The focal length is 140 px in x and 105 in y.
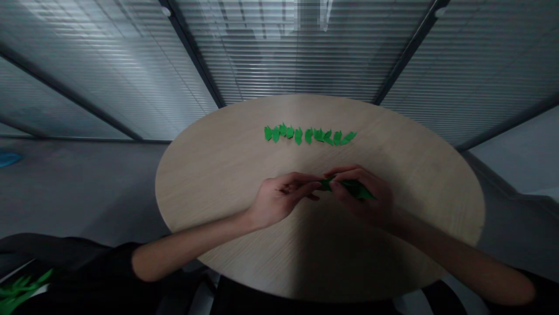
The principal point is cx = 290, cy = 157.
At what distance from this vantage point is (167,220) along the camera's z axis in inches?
10.09

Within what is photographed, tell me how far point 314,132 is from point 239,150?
243 mm

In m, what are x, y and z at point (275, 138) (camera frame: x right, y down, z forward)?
(-0.048, -0.079, 0.431)

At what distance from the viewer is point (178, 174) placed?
0.329 meters

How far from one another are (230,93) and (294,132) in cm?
84.6

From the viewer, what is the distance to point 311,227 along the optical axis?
25.0cm

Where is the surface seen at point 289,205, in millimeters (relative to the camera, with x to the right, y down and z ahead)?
(-2, 94, 199)

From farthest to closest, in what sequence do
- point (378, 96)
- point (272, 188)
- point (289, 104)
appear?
1. point (378, 96)
2. point (289, 104)
3. point (272, 188)

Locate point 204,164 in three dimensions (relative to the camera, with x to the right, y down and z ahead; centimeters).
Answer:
(-22.3, 2.4, 35.3)

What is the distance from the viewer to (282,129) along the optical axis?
443 mm

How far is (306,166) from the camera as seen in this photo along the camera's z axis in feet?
1.154

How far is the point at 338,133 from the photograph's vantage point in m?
0.409

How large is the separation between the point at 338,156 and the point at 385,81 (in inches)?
36.27

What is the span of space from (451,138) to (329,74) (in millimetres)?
1415

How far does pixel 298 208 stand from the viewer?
0.888ft

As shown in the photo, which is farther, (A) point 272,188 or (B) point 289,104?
(B) point 289,104

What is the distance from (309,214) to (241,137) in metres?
0.348

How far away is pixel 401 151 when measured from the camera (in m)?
0.405

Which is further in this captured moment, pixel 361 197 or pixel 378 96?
pixel 378 96

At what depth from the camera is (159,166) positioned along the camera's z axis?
1.140 ft

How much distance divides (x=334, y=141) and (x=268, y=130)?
21.3 centimetres

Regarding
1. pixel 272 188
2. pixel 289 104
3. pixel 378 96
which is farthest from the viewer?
pixel 378 96
